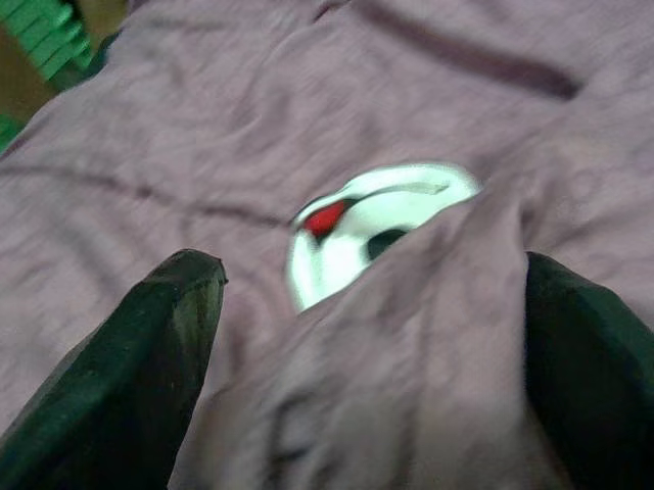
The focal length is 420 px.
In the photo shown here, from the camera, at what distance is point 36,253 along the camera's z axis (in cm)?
16.2

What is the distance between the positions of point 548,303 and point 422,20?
0.20m

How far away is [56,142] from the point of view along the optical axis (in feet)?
0.67

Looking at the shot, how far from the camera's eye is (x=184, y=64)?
0.23 m

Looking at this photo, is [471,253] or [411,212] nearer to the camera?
[471,253]

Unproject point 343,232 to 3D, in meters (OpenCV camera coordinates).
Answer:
(0.006, -0.003, 0.151)

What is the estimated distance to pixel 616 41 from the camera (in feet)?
0.68

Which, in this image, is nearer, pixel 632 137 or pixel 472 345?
pixel 472 345

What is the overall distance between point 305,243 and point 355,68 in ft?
0.36

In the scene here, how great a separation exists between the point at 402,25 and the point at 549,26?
0.248 ft

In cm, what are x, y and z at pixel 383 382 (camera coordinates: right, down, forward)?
(1.0, 2.5, 7.5)

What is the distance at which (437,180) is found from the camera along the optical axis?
0.15 m

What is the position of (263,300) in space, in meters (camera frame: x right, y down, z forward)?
(-0.023, 0.021, 0.146)

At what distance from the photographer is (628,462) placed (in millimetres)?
61

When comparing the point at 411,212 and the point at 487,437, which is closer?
the point at 487,437

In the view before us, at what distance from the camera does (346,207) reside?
0.510 feet

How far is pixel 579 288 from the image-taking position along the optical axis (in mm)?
74

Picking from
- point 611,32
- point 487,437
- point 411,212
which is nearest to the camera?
point 487,437

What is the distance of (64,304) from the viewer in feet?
0.48

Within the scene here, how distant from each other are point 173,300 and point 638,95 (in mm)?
210

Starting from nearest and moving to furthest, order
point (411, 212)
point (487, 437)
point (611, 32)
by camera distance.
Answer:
point (487, 437)
point (411, 212)
point (611, 32)

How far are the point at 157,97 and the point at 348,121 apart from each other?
0.10m

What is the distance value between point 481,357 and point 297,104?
159 millimetres
